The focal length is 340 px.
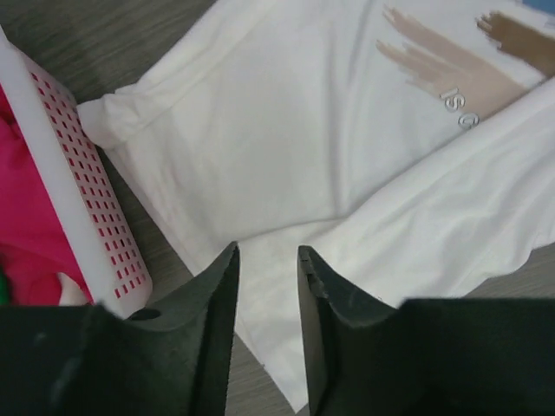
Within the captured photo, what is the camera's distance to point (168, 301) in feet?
0.28

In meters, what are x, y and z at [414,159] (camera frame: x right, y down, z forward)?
(0.101, -0.037, 0.251)

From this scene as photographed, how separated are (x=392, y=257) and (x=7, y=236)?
0.26 metres

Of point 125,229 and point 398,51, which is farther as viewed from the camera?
point 125,229

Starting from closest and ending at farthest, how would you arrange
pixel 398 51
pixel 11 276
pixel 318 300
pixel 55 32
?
pixel 318 300 → pixel 11 276 → pixel 398 51 → pixel 55 32

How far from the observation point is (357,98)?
0.828 feet

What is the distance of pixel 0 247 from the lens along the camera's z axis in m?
0.21

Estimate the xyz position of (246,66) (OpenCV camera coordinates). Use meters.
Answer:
(-0.025, -0.112, 0.264)

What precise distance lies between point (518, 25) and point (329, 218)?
0.615 feet

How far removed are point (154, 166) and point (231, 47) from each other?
11.4cm

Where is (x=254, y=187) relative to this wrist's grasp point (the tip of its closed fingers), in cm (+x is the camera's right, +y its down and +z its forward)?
(-1.6, -3.6, 12.4)

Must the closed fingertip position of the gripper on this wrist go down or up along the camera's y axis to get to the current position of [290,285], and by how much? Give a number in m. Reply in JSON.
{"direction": "down", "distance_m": 0.043}

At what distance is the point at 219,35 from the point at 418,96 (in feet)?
0.52

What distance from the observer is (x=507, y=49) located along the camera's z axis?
23.5 centimetres

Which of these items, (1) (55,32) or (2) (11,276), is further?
(1) (55,32)

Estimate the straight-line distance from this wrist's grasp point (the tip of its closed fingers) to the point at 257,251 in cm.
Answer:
13.0

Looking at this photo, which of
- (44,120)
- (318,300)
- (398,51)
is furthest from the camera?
(398,51)

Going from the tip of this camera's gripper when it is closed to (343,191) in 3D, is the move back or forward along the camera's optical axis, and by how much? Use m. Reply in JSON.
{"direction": "forward", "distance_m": 0.114}

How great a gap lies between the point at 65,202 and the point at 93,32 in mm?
180

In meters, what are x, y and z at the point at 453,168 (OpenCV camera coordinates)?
(0.127, -0.030, 0.247)

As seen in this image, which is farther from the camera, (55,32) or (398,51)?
(55,32)

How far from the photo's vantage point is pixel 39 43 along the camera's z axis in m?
0.29

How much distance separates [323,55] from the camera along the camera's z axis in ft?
0.83

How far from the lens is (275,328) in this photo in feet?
0.92

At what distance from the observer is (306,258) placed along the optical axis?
0.12m

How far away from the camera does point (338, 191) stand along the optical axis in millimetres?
263

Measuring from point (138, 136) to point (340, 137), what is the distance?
0.542ft
